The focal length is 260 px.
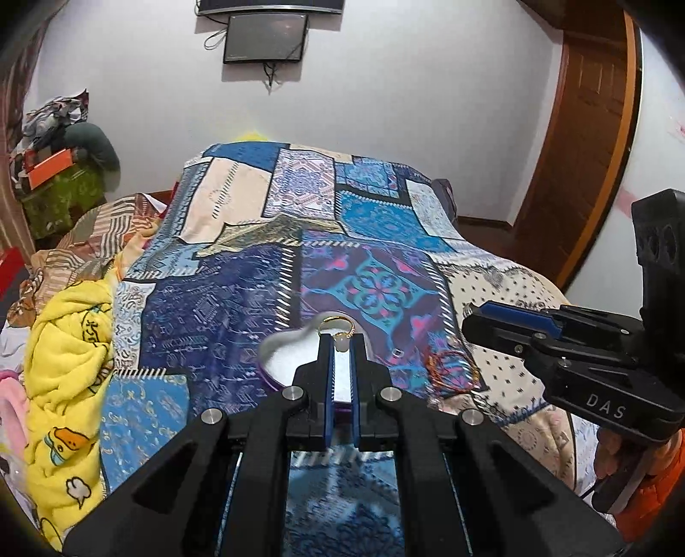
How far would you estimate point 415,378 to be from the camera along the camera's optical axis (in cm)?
24.2

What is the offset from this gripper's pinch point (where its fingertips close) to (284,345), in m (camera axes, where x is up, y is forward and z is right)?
(-0.025, 0.089, -0.051)

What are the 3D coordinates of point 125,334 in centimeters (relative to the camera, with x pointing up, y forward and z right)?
(-7.7, 25.2, -28.8)

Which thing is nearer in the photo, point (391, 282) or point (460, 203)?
point (391, 282)

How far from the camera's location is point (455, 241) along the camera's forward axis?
2.017ft

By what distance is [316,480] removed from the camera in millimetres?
150

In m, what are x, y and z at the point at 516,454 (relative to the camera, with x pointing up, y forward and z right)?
(-0.047, 0.046, 0.045)

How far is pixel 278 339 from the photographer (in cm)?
21.7

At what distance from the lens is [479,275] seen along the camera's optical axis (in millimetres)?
383

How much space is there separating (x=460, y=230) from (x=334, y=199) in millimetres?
1525

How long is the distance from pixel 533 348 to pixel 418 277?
0.826ft

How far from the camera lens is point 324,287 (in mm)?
310

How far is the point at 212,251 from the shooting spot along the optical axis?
0.351 m

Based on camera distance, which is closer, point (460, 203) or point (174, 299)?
point (174, 299)

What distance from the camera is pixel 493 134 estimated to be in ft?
4.830

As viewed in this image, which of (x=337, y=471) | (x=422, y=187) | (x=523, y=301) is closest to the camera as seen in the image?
(x=337, y=471)

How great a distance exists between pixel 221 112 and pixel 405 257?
4.345 ft

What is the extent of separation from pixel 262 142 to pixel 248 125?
2.227 feet

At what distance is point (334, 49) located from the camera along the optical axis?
99.4 cm

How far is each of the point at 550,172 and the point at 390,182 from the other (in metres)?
1.708

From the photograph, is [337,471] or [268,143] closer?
[337,471]

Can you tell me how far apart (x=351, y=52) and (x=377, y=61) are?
0.152 meters

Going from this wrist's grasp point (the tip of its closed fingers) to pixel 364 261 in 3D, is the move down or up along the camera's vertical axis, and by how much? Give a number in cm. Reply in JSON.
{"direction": "up", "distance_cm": 5.5}

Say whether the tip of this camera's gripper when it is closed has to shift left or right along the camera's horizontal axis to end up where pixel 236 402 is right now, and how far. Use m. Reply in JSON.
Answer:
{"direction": "left", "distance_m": 0.092}

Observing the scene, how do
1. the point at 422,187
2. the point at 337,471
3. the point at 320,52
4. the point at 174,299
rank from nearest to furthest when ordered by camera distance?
the point at 337,471, the point at 174,299, the point at 422,187, the point at 320,52

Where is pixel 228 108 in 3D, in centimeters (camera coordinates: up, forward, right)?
(88.5, 108.6, -60.9)

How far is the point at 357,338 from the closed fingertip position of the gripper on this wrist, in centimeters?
1.7
